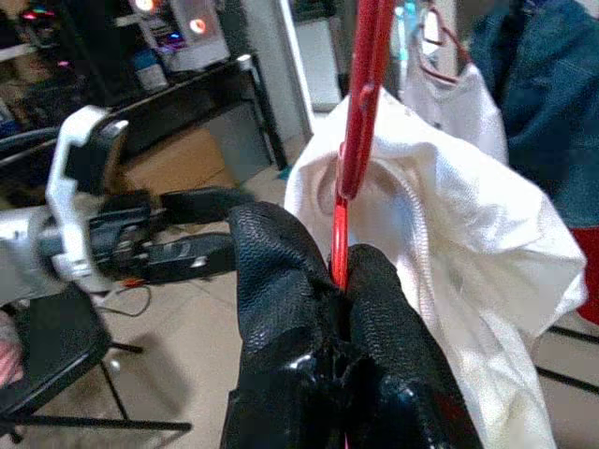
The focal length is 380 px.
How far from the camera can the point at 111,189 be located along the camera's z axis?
0.221 m

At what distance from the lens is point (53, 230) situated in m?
0.218

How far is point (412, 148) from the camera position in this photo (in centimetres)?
13.6

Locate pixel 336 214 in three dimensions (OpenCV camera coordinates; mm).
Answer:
(10, -2, 96)

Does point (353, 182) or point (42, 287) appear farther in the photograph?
point (42, 287)

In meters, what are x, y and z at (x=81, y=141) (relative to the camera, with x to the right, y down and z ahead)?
(-0.108, -0.040, 0.190)

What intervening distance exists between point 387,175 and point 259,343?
0.284 feet

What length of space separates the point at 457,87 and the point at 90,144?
59.3 cm

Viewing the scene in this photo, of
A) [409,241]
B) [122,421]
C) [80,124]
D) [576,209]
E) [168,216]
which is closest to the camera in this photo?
[409,241]

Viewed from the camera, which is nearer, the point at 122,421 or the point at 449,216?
the point at 449,216

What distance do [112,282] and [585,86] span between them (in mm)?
598

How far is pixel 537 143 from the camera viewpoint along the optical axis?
0.576 meters

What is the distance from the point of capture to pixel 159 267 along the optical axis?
0.679ft

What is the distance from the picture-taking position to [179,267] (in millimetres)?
206

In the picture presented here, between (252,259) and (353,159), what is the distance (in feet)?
0.104

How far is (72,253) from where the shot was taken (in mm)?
206

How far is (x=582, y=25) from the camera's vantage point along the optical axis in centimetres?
49.1

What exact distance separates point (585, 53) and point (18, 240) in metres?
0.640

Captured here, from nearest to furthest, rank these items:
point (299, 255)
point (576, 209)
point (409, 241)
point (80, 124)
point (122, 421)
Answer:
point (299, 255) → point (409, 241) → point (80, 124) → point (576, 209) → point (122, 421)

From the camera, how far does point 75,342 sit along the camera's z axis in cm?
88.1

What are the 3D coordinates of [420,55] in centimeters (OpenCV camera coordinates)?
(24.0, -32.1, 73.2)

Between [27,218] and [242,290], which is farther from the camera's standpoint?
[27,218]

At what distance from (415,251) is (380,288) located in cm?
6.3
